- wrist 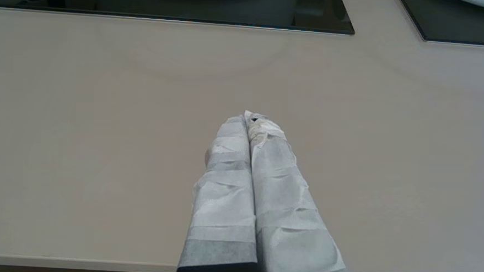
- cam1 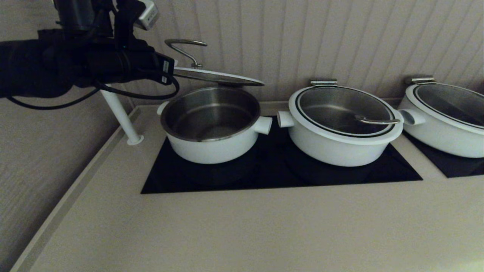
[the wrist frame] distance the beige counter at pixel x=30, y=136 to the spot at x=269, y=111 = 200mm.
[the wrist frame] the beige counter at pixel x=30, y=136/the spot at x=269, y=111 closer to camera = The beige counter at pixel x=30, y=136.
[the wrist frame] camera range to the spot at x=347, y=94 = 345mm.
